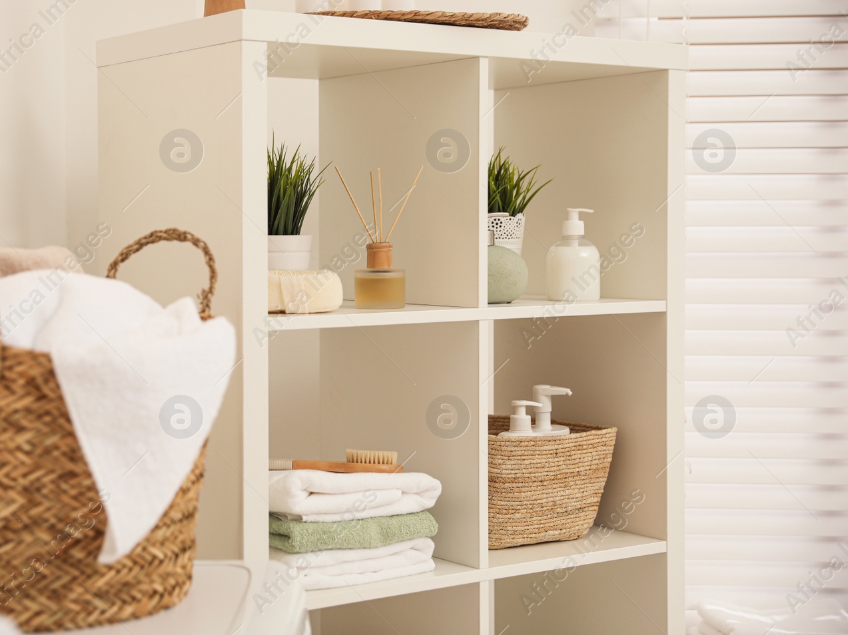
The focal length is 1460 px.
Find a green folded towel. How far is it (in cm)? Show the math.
Pixel: (350, 533)
Endpoints: (270, 537), (437, 524)
Size in pixels = sqrt((437 - 270)**2 + (537 - 524)**2) = 168 px
True size ~ 24.0 cm
Distance = focal length * true size / size in pixels = 1460 * 24.0 / 168 = 208.6 cm
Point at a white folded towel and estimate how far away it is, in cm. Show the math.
Pixel: (114, 382)
Endpoints: (21, 273), (190, 468)
Size in pixels = sqrt((190 - 21)**2 + (468 - 273)**2) = 258 px
True size ~ 26.5 cm
Distance = focal length * true size / size in pixels = 1460 * 26.5 / 258 = 150.0 cm
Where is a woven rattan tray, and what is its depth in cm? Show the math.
Pixel: (437, 18)
Endpoints: (311, 14), (528, 22)
Size in pixels = sqrt((528 - 311)**2 + (22 - 14)**2) = 217 px
True size ~ 31.4 cm
Distance = focal length * true size / size in pixels = 1460 * 31.4 / 217 = 211.3 cm
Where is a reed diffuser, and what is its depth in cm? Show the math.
Pixel: (379, 253)
Endpoints: (378, 170), (380, 307)
Size in pixels = sqrt((380 - 378)**2 + (307 - 170)**2) = 137 px
True size ~ 20.3 cm
Distance = focal length * true size / size in pixels = 1460 * 20.3 / 137 = 216.3 cm
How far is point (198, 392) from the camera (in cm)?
150.8
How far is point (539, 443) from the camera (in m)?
2.284
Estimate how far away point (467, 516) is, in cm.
218.9
